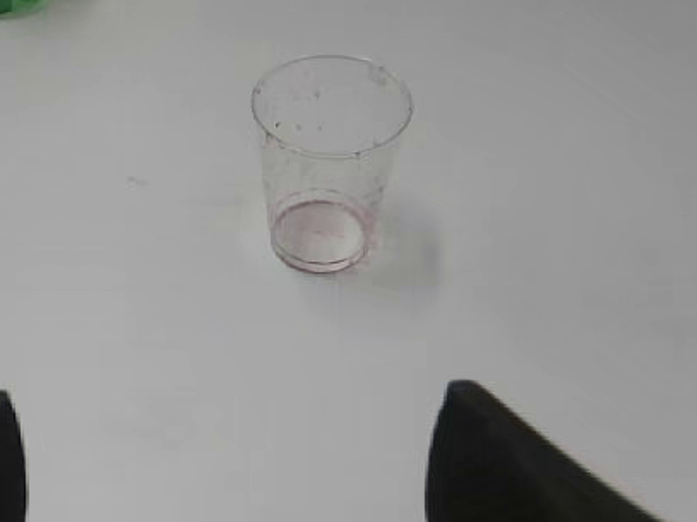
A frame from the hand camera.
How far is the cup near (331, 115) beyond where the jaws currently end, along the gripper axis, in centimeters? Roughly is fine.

31

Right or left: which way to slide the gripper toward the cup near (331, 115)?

right

